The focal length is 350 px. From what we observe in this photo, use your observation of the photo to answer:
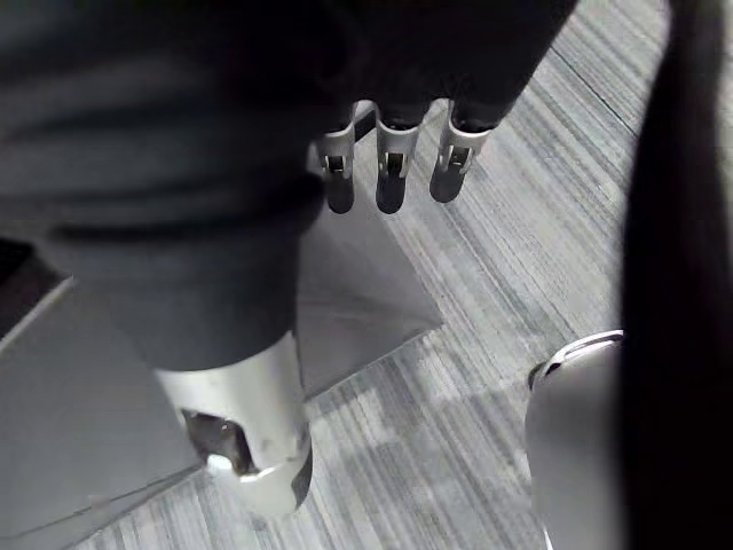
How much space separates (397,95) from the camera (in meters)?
0.061

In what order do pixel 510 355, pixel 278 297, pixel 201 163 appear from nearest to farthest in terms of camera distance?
1. pixel 201 163
2. pixel 278 297
3. pixel 510 355

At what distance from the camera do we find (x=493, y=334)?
57.1 cm

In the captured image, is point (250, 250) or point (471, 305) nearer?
point (250, 250)

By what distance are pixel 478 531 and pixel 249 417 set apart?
61.1 centimetres

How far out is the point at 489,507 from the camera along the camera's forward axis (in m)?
0.531

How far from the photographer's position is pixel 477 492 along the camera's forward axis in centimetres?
54.1

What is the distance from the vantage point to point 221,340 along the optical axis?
63mm

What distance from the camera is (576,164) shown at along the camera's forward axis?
0.595 metres

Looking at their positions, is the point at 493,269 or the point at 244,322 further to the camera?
the point at 493,269

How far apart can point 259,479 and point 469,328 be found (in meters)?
0.546

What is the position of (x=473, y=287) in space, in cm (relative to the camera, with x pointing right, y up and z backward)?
(19.9, 0.2, -59.2)

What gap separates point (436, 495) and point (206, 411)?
0.596 m

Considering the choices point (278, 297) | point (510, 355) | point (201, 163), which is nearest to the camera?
point (201, 163)

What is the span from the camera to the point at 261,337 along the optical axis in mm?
66

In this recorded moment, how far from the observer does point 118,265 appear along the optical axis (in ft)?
0.165

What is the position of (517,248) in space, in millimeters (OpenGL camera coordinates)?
(272, 68, -590)

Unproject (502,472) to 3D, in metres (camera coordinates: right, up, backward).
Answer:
(0.223, -0.283, -0.532)

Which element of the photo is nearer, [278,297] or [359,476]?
[278,297]

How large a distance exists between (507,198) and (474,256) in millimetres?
119

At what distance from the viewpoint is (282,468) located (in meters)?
0.081

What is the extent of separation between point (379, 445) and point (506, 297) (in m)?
0.326

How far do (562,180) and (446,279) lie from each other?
26.1 cm
